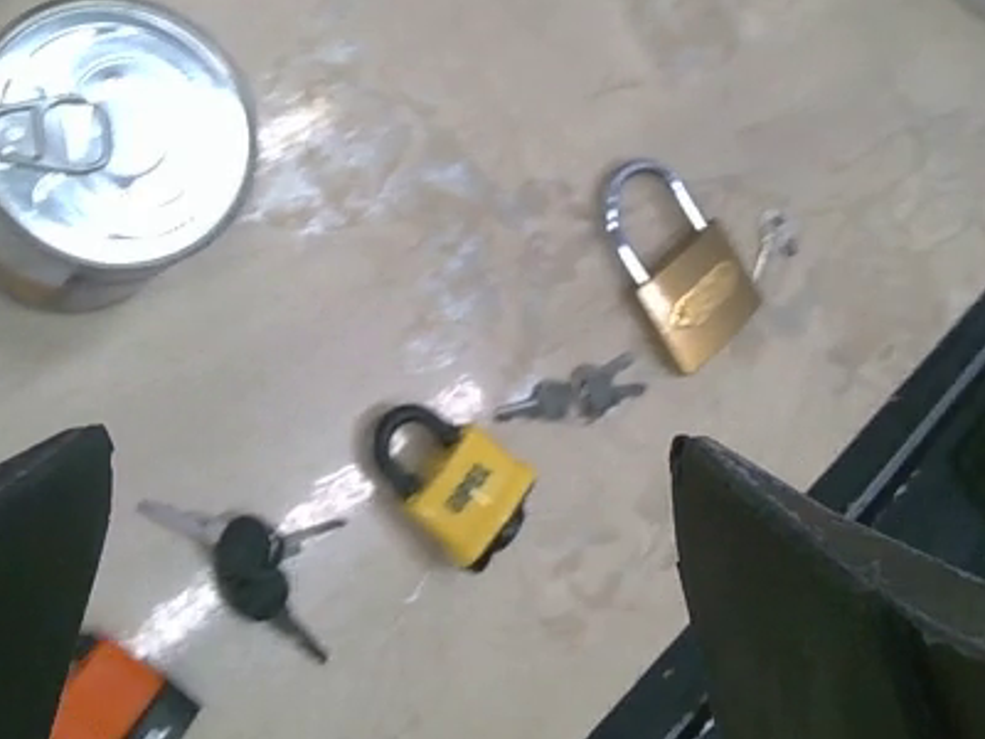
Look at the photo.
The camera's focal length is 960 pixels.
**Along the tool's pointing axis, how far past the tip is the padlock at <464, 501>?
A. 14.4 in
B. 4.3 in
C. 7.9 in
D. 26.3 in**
B.

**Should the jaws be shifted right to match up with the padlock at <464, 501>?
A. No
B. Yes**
B.

